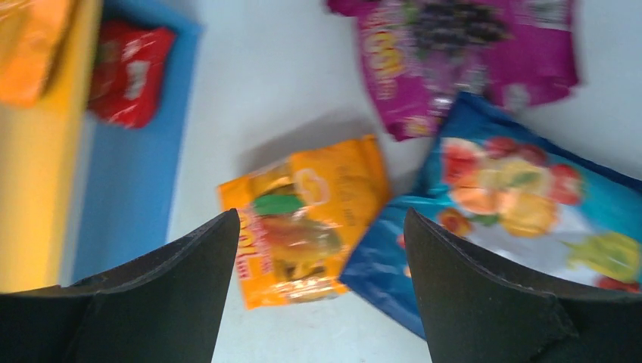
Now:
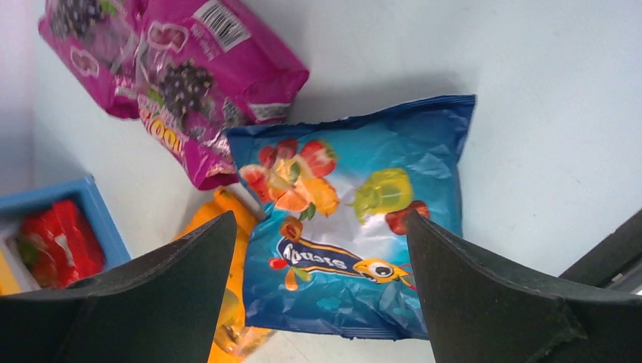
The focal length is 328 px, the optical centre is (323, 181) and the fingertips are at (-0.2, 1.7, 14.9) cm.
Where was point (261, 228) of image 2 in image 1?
[411, 200]
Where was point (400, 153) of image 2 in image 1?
out of view
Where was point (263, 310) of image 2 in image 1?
[365, 277]
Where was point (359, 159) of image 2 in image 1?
[607, 212]
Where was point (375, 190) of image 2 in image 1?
[603, 248]
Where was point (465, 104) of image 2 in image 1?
out of view
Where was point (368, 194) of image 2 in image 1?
[595, 247]
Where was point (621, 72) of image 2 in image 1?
out of view
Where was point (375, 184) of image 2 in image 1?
[607, 242]
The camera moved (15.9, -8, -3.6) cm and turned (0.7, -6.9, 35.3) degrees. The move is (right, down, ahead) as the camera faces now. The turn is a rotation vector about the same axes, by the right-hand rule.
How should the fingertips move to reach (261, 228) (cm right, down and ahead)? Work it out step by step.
In image 1: (411, 200)
Lens distortion: small
Corrected for the turn = (411, 200) rotated by (-0.7, 6.9, -35.3) degrees = (448, 136)
Disparity in x = 448 − 261 = 187 px
Pixels from centre = 448 − 323 = 125 px
Depth = (focal length × move right − pixels from centre × move ahead) ÷ disparity = (328 × 15.9 − 125 × (-3.6)) ÷ 187 = (5215.2 − (-450)) ÷ 187 = 5665.2 ÷ 187 = 30.3 cm
Right of the camera = (x − centre x) × depth ÷ focal length = (261 − 323) × 30.3 ÷ 328 = -5.7 cm
Down from the camera = (y − centre y) × depth ÷ focal length = (228 − 181) × 30.3 ÷ 328 = 4.3 cm
From the fingertips = (right, down, depth) − fingertips = (-5.7, 4.3, 30.3) − (-0.2, 1.7, 14.9) = (-5.5, 2.6, 15.4) cm
Is that point where the fingertips would close? no
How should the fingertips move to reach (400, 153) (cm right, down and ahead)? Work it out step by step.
In image 1: out of view, so can't triangulate
Depth by eye ≈ 21.5 cm
Right of the camera = (x − centre x) × depth ÷ focal length = (400 − 323) × 21.5 ÷ 328 = 5.0 cm
Down from the camera = (y − centre y) × depth ÷ focal length = (153 − 181) × 21.5 ÷ 328 = -1.8 cm
From the fingertips = (right, down, depth) − fingertips = (5.0, -1.8, 21.5) − (-0.2, 1.7, 14.9) = (5.2, -3.5, 6.6) cm
Is that point where the fingertips would close? no
